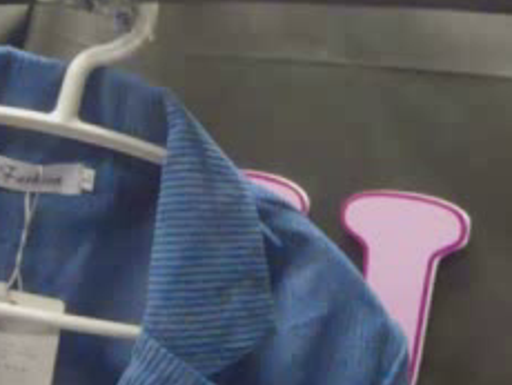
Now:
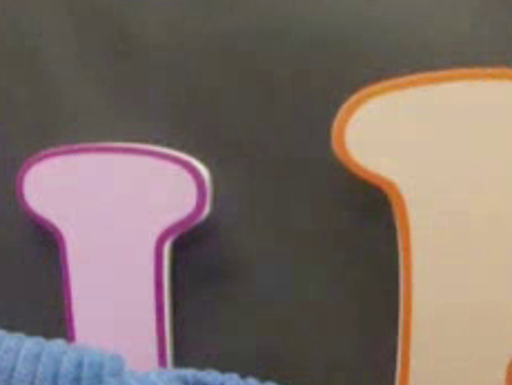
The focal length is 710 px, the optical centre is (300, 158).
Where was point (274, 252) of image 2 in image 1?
[501, 272]
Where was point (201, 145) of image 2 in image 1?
[466, 201]
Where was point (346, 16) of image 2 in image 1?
out of view
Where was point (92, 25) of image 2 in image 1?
[404, 115]
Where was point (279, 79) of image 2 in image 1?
out of view
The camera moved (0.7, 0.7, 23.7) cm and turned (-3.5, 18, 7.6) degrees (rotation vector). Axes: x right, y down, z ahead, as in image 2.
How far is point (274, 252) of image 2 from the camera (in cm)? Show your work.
In image 1: (501, 272)
Lens distortion: too large to triangulate
Depth by eye ≈ 37.1 cm
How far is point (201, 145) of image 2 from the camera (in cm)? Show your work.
In image 1: (466, 201)
Lens distortion: too large to triangulate
Depth by eye ≈ 38.3 cm
